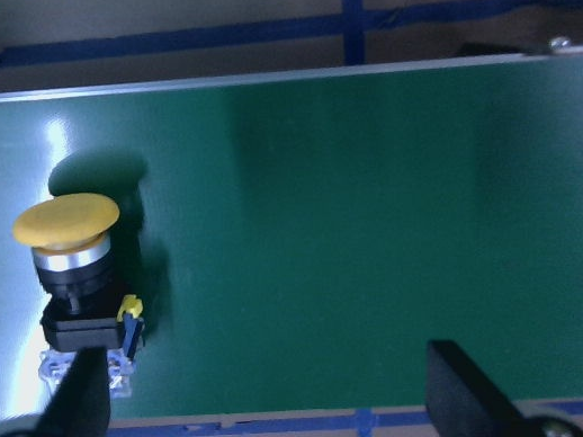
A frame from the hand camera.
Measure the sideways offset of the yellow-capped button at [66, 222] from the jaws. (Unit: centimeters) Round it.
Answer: left by 7
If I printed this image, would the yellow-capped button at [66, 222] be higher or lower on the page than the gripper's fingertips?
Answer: higher
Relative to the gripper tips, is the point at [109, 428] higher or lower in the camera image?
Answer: lower
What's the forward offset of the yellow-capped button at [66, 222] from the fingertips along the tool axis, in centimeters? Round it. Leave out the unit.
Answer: 3
